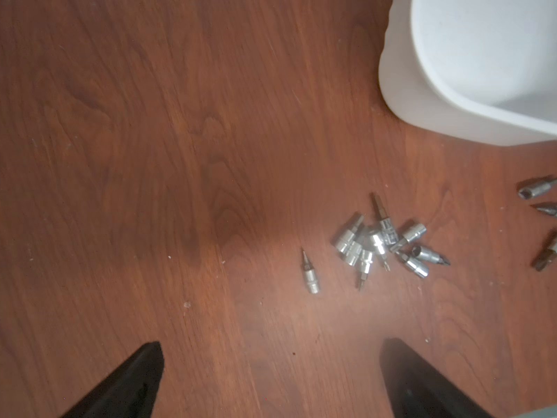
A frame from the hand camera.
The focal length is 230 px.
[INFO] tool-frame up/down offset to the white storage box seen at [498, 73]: Up by 9.8 cm.
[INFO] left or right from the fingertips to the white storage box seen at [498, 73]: Right.
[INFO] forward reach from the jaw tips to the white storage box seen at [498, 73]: 16.2 cm.
